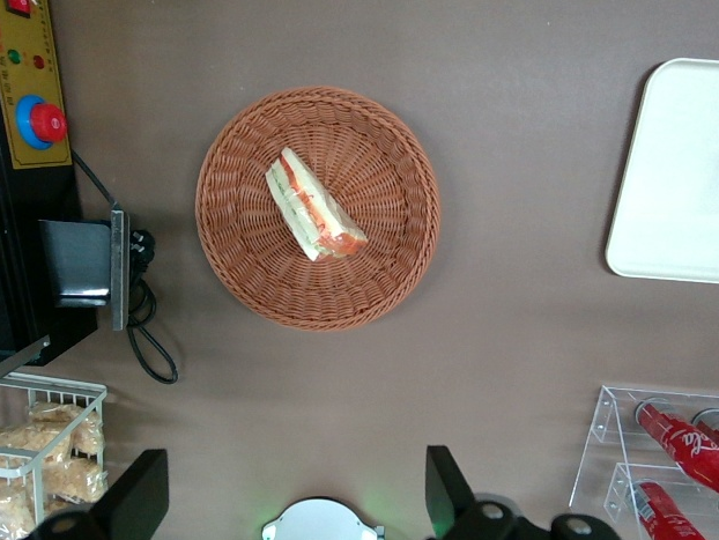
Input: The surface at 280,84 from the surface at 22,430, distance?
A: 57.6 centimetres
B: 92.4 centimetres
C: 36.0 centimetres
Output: A
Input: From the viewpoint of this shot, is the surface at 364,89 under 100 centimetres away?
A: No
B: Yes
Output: B
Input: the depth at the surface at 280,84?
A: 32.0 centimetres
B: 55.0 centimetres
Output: B
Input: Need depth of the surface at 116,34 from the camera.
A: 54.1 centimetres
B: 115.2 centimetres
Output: A
